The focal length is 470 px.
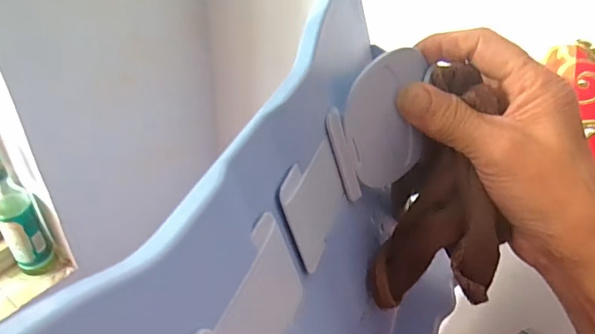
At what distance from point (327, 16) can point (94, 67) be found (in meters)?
0.45

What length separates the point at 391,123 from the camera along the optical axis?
0.805ft

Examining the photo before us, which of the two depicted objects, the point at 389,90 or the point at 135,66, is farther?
the point at 135,66

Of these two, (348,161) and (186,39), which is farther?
(186,39)

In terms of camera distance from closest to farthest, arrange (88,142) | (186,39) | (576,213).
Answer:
(576,213), (88,142), (186,39)

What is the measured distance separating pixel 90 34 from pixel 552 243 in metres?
0.54

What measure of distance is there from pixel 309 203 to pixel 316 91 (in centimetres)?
5.2

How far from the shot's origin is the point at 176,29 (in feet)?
2.17

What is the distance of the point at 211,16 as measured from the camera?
0.71m

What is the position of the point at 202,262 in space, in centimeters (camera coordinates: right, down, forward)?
(-2.7, 2.7, 13.1)

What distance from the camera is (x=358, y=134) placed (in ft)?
0.75

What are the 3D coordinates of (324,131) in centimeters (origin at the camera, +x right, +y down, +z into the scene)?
(1.2, -1.6, 21.3)

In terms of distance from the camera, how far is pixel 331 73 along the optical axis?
22.8 cm

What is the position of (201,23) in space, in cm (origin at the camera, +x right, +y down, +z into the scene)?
(-14.5, -21.6, 70.3)

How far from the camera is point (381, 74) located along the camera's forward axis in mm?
231

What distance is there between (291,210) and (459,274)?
0.11 metres

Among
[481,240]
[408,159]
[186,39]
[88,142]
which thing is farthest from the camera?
[186,39]

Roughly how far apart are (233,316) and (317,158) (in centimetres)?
8.4

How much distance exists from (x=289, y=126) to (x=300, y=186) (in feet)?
0.08

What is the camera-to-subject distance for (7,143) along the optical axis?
0.62m

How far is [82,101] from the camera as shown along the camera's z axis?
0.58 metres

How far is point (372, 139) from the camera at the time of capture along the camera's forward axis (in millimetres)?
238

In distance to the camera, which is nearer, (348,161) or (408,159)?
(348,161)
